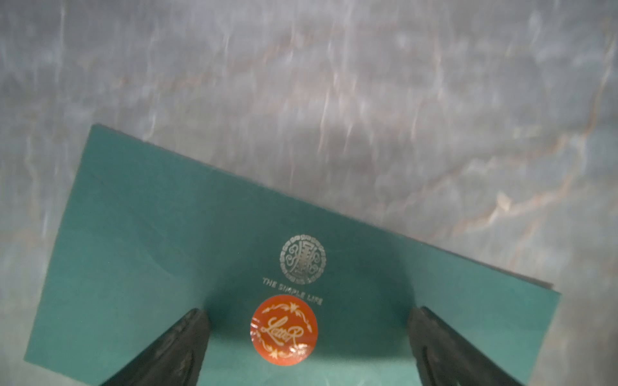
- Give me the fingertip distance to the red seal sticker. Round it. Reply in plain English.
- Distance from the fingertips to the red seal sticker: 0.01 m.
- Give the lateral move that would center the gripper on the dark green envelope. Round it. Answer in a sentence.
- The left/right gap between the gripper fingers and the dark green envelope measures 0.06 m to the left.
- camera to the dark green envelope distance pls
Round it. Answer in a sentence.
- In camera coordinates, the dark green envelope has a depth of 0.10 m.
